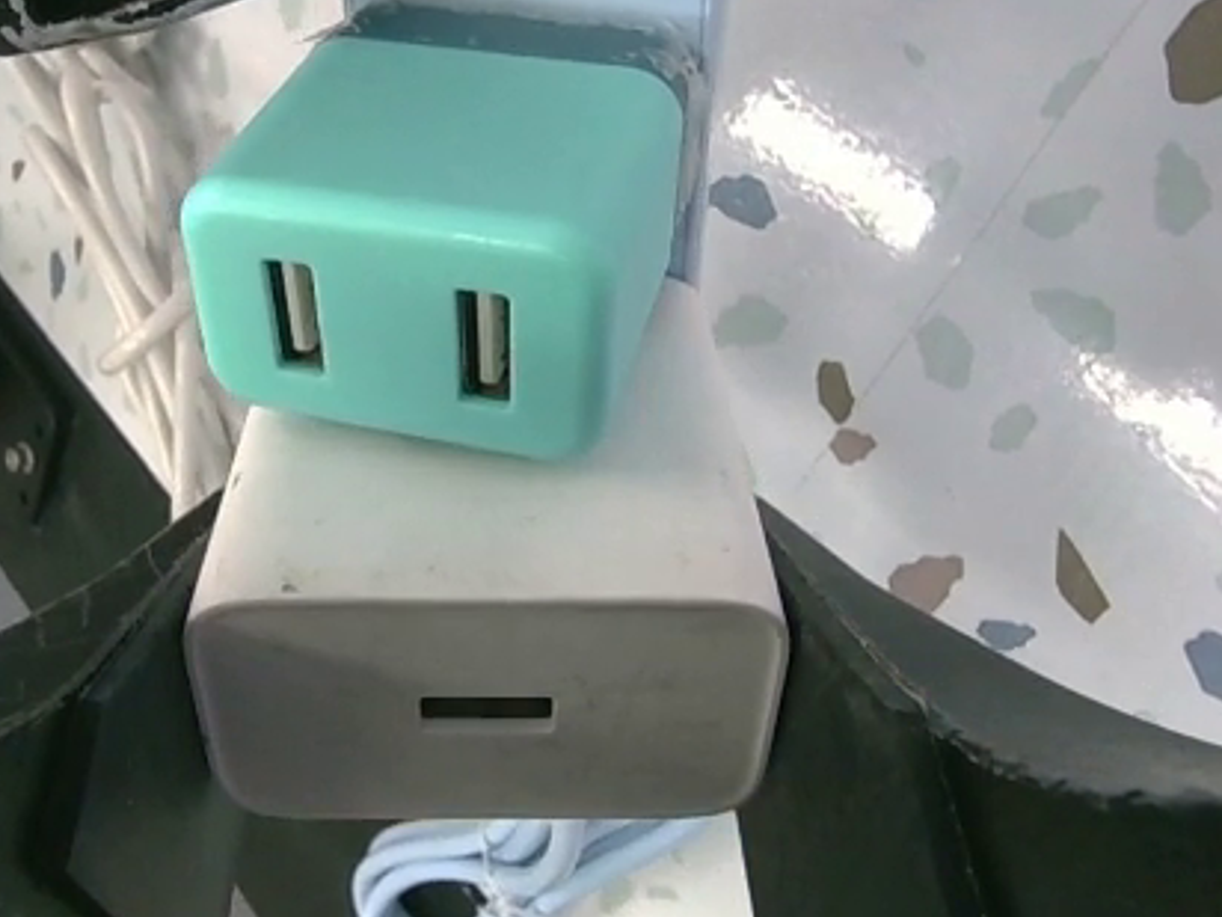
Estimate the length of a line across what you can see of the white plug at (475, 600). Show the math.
Physical size ~ 5.3 cm
Edge pixels: (192, 672), (759, 530)
Apparent size = sqrt((759 - 192)**2 + (672 - 530)**2) = 585 px
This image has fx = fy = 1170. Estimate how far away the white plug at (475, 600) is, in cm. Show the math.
Distance = focal length * physical size / apparent size = 1170 * 5.3 / 585 = 10.6 cm
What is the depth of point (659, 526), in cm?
10.7
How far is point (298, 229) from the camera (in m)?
0.100
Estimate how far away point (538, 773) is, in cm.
11.0
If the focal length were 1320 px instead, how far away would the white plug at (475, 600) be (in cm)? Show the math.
Distance = focal length * physical size / apparent size = 1320 * 5.3 / 585 = 12.0 cm
